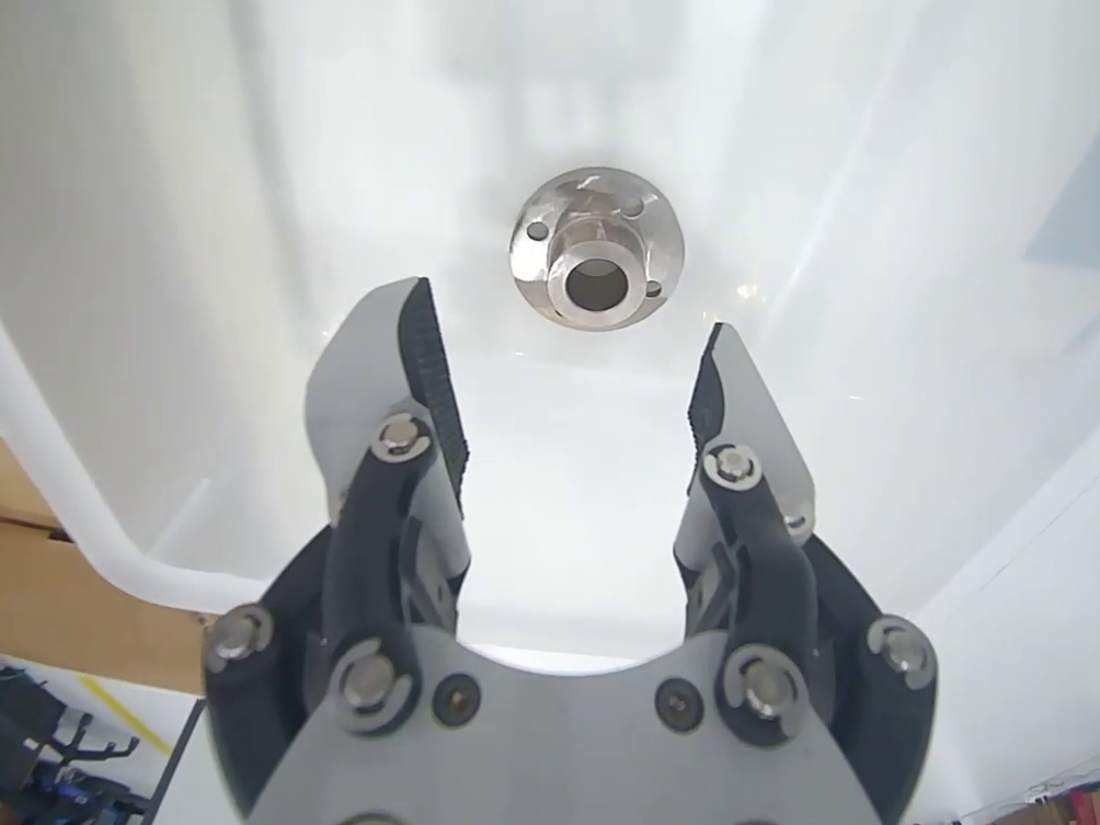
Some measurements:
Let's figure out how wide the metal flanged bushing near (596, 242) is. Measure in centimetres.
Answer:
Around 5 cm across.
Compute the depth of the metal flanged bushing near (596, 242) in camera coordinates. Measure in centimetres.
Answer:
The camera is 15 cm from the metal flanged bushing near (596, 242).
